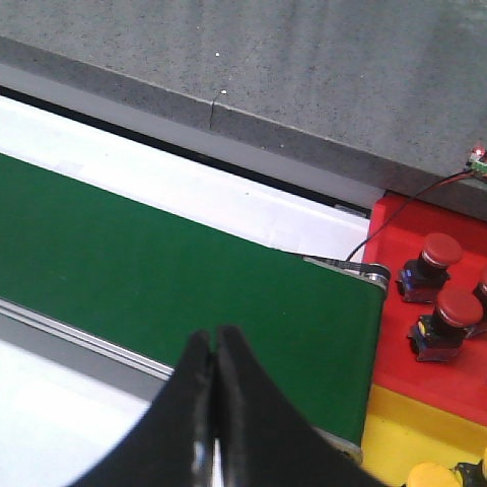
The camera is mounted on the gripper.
Test item: indicate whether the red plastic tray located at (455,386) is located left or right of the gripper. Reply in plain English.
Right, judging by the image.
remaining gripper advance to the red plastic tray? I need it in cm. Reply in plain English.
Still 29.1 cm.
To aim straight at the red plastic tray, how far up or down in the gripper's own frame should the gripper travel? I need it in cm. Reply in plain English.
A correction of 22.6 cm down.
